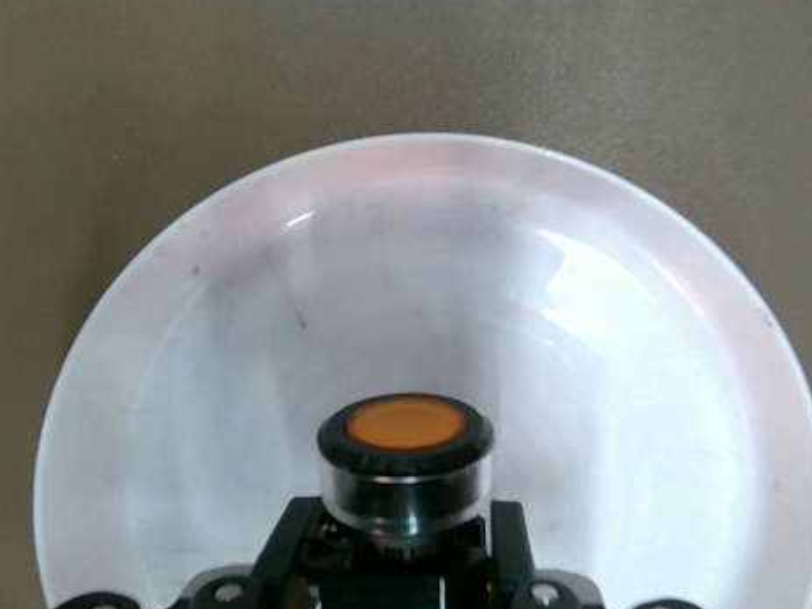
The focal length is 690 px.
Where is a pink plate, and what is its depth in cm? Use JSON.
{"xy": [592, 343], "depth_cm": 16.1}
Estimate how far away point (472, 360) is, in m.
0.16
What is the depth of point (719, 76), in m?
0.16
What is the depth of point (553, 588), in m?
0.12
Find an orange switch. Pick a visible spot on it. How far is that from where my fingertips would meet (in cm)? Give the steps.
Where the fingertips would meet: pixel (409, 542), depth: about 16.4 cm
Orange switch: pixel (406, 465), depth: about 12.0 cm
Forward = object depth - fingertip depth = 12.0 - 16.4 = -4.4 cm
Right of the fingertips: about 0.2 cm
Down from the fingertips: about -3.0 cm
Total distance = sqrt(forward^2 + right^2 + down^2) = sqrt((-4.4)^2 + 0.2^2 + (-3.0)^2) = 5.3 cm
